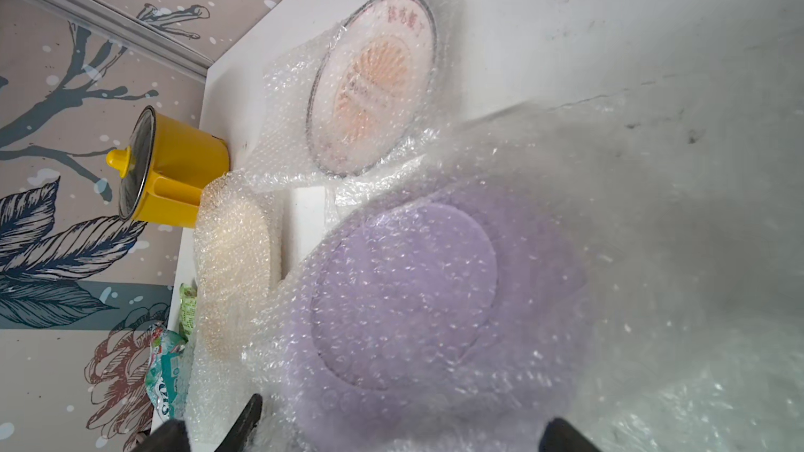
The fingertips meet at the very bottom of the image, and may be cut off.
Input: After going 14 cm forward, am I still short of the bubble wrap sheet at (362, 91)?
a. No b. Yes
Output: b.
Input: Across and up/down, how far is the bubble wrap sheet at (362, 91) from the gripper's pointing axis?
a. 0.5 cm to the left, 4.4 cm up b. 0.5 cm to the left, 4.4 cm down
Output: a.
